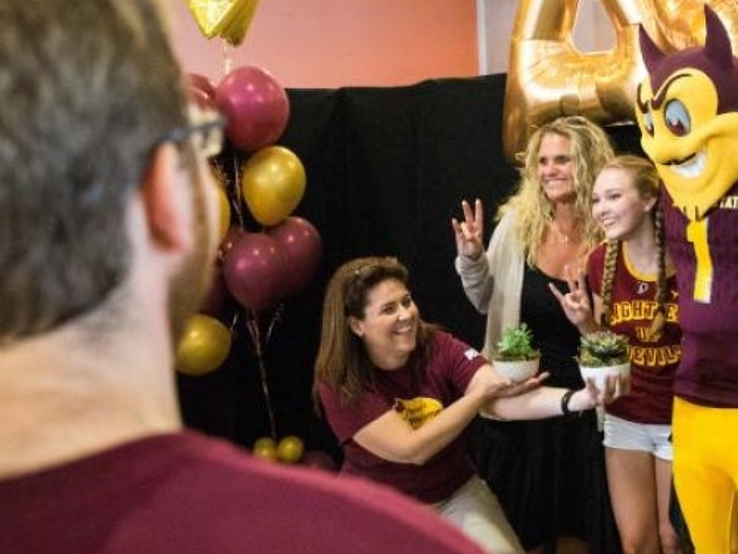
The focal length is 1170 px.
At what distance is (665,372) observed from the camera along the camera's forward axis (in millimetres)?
2808

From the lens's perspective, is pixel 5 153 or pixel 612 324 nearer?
pixel 5 153

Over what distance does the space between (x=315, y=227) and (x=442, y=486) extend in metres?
1.72

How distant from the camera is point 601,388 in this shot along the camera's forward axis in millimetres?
2597

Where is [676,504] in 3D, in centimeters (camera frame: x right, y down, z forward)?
(78, 58, 289)

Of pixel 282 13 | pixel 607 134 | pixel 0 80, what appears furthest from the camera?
pixel 282 13

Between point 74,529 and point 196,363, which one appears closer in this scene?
point 74,529

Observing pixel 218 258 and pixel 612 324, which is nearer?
pixel 612 324

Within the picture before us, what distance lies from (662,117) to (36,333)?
214 centimetres

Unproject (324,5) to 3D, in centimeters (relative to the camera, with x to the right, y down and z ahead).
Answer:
(-24, -161, 716)

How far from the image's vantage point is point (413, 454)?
2.62 metres

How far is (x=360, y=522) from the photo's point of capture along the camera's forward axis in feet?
2.11

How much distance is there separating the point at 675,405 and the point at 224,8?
1808 millimetres

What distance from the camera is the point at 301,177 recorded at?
148 inches

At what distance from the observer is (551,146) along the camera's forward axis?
10.1 ft

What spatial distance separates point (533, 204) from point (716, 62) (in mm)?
747

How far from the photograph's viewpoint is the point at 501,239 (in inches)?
131

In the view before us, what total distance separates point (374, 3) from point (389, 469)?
515 cm

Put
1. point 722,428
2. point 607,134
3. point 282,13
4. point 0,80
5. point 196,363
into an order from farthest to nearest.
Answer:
1. point 282,13
2. point 196,363
3. point 607,134
4. point 722,428
5. point 0,80

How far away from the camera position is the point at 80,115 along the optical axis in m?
0.64

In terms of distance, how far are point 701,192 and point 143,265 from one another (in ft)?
6.73

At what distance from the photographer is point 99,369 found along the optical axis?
2.22ft

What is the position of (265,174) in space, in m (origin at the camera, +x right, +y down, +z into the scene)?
(-0.31, -0.31, 3.67)
